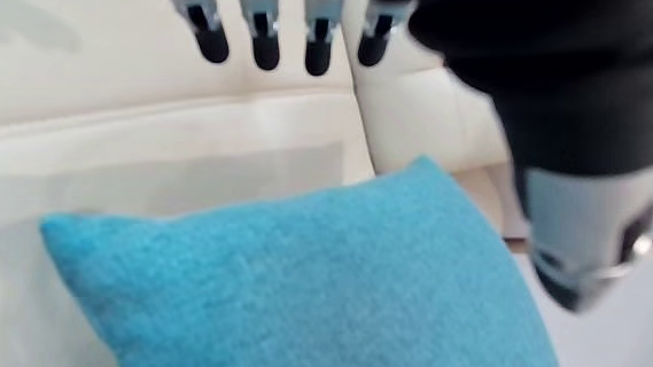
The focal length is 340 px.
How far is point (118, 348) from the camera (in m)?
0.133
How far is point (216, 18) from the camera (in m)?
0.141
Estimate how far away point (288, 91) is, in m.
0.409
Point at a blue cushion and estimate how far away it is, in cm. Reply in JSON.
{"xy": [315, 298], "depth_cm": 12.3}
